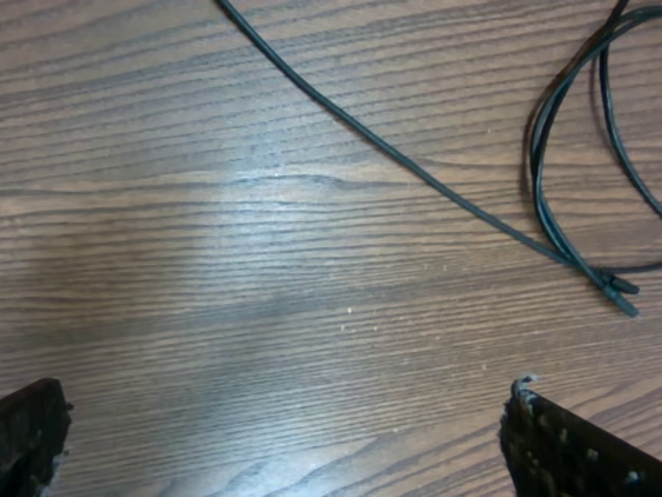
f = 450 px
(1) What's the depth to pixel (317, 467)?
Solution: 261 mm
(2) how far is pixel (134, 20) from pixel (484, 304) in real life
Solution: 257 mm
(3) Is it pixel (317, 72) or pixel (526, 47) that's farther from the camera?
Solution: pixel (526, 47)
(4) In this picture, how far from the camera is pixel (484, 304)?
Solution: 289 mm
(5) depth from camera for pixel (134, 20)
Solution: 220 mm
(6) Is pixel (469, 271) in front of pixel (8, 314), as seen from the camera?
Solution: no
(7) What's the distance between pixel (8, 314) and pixel (317, 72)?
Solution: 205 mm
